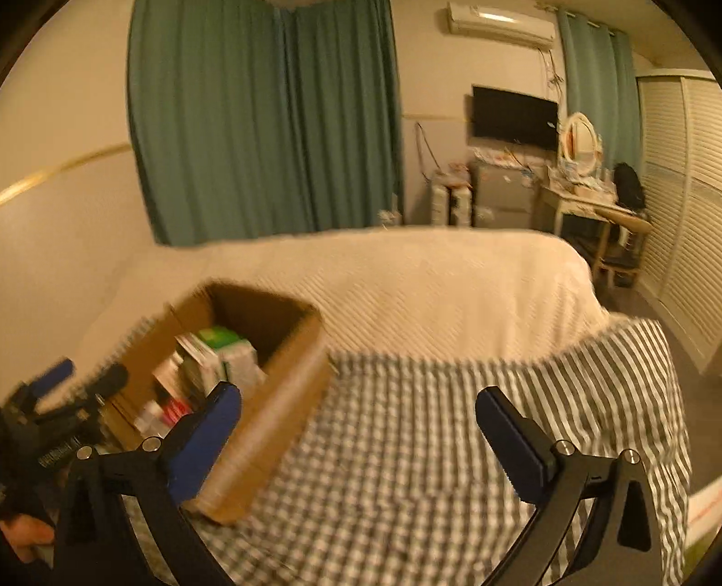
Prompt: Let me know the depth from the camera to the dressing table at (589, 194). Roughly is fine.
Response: Roughly 1503 mm

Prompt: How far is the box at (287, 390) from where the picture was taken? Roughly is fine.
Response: Roughly 272 mm

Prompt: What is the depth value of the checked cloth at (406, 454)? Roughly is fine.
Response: Roughly 305 mm

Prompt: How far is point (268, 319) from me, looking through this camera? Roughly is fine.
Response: Roughly 380 mm

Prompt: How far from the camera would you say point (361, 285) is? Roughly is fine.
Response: Roughly 521 mm

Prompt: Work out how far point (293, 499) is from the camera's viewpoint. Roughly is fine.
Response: Roughly 256 mm

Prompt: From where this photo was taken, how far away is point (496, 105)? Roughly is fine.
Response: Roughly 1591 mm

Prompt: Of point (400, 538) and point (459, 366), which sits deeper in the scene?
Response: Point (459, 366)

